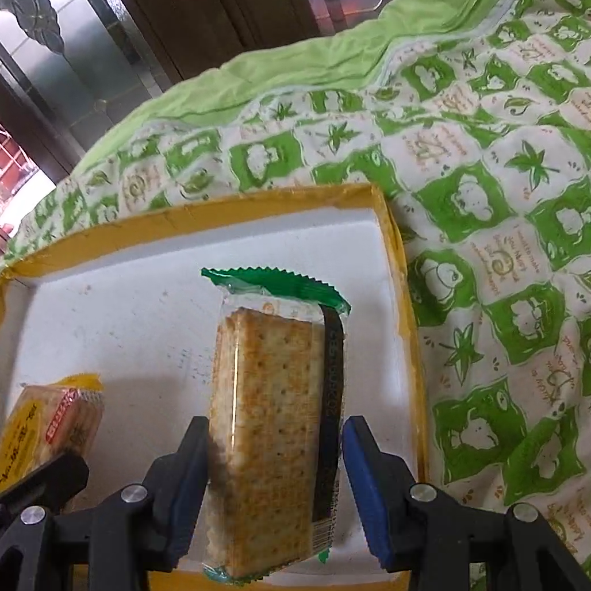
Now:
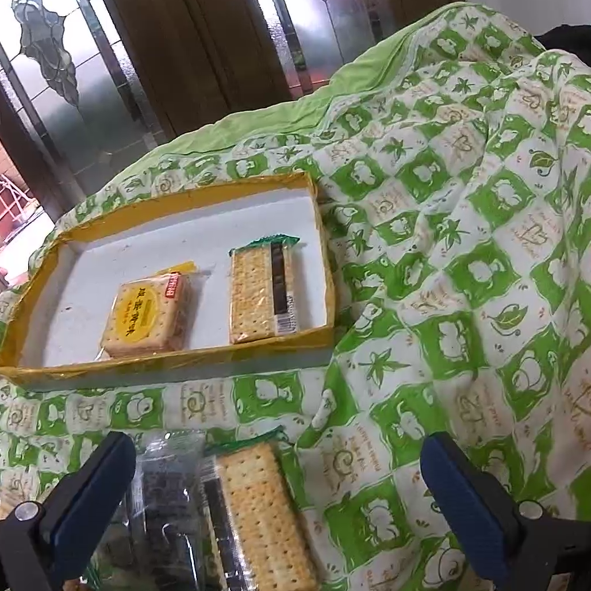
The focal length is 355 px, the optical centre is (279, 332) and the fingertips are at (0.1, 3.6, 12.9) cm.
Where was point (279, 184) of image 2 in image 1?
[323, 203]
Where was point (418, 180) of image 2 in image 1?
[561, 230]
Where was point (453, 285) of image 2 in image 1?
out of view
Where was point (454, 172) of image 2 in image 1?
out of view
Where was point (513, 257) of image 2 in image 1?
out of view
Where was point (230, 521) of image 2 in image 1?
out of view
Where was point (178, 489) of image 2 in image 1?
out of view
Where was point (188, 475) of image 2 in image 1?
out of view
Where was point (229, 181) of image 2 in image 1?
[234, 190]
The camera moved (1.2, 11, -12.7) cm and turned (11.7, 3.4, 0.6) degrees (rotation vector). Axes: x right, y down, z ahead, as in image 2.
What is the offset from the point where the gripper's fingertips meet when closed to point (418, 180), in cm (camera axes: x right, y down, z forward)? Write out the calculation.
Same point in image 1: (561, 230)
Lens distortion: significant, but it mostly cancels in the depth
Without the rotation = (561, 230) rotated by (-11.7, -3.4, -0.6) degrees = (518, 305)
Disparity in y = 305 - 180 = 125 px
Pixels from centre = 305 - 332 = -27 px
Depth = (focal length * move down - pixels from centre * move ahead) / disparity = (355 * 11 - (-27) * (-12.7)) / 125 = (3905 - 342.9) / 125 = 3562.1 / 125 = 28.5 cm
Right of the camera: about 12.8 cm
Down from the camera: about -13.9 cm
From the fingertips = (right, down, depth) - fingertips = (12.8, -13.9, 28.5) - (0.1, 3.6, 12.9) = (12.7, -17.5, 15.6) cm
Between the fingers? no
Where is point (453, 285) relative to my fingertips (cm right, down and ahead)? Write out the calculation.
Same point in image 1: out of view, so can't triangulate
Depth: about 20.9 cm
Right of the camera: about 11.3 cm
Down from the camera: about -3.0 cm
From the fingertips = (right, down, depth) - fingertips = (11.3, -3.0, 20.9) - (0.1, 3.6, 12.9) = (11.2, -6.6, 8.0) cm
Between the fingers? no
